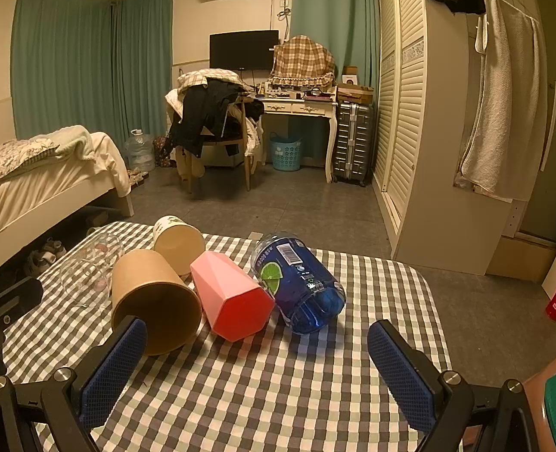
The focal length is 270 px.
Estimate the camera's range to the blue cup at pixel (299, 283). Roughly is fine.
=> 25cm
Pick the farther one: pixel (355, 205) or pixel (355, 341).
=> pixel (355, 205)
What's the depth of pixel (390, 336) in this frame? Roughly is fine.
=> 9cm
Tell me how far into the scene pixel (94, 157) sits, measured from the camera. Roughly is fine.
=> 119cm
Figure out the depth difference between pixel (250, 62) and the closer pixel (250, 159)
Roughly is fine.
=> 32cm
